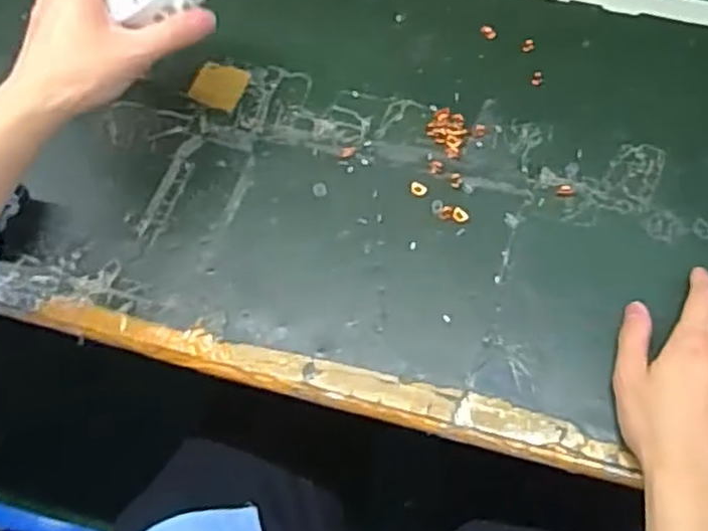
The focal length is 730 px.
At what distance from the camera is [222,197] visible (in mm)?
605

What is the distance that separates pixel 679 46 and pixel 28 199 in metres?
0.545

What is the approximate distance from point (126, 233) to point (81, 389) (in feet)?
3.034

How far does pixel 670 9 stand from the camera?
0.609m

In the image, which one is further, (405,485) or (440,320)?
(405,485)

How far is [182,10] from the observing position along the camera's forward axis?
0.533 m

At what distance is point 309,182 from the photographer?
59.6 centimetres

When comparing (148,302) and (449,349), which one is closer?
(449,349)

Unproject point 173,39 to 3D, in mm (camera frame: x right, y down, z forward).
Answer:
(-122, -158, 534)

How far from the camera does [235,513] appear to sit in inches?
24.71

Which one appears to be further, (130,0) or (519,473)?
(519,473)

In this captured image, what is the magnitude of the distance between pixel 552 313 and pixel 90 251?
349 mm

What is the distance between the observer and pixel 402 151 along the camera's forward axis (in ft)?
1.946

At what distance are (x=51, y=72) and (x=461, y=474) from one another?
2.861ft

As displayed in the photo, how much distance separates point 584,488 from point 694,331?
26.78 inches

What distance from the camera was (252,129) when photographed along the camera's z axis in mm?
626

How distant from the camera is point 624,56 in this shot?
59.6cm

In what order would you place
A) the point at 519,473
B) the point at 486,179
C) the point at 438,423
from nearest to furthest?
the point at 438,423
the point at 486,179
the point at 519,473

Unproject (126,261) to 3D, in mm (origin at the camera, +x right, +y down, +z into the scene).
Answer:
(-164, -5, 590)

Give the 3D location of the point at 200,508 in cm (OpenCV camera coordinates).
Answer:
(-11.5, 19.0, 62.9)

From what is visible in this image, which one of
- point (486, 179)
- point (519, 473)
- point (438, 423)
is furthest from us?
point (519, 473)

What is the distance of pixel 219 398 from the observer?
143.3 cm

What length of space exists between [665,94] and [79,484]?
1184 mm
